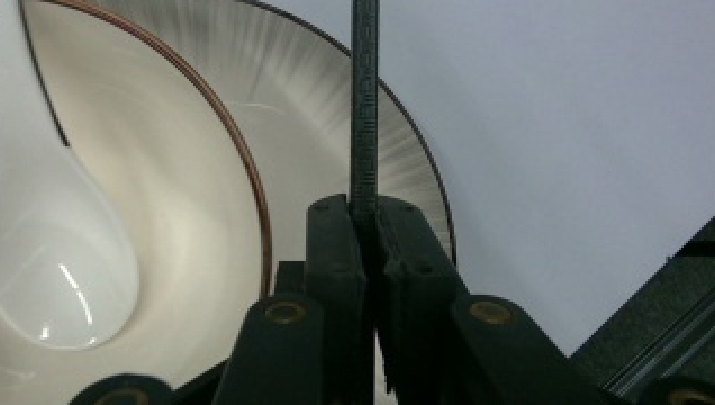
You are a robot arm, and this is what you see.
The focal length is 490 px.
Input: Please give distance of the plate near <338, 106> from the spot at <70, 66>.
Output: approx. 8.1 cm
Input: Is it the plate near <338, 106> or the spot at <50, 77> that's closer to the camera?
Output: the spot at <50, 77>
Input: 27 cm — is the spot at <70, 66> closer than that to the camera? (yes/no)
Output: yes
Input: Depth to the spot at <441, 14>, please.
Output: approx. 19.3 cm
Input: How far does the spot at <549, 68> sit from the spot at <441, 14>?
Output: approx. 4.9 cm
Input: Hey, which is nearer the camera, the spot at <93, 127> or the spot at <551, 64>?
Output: the spot at <93, 127>
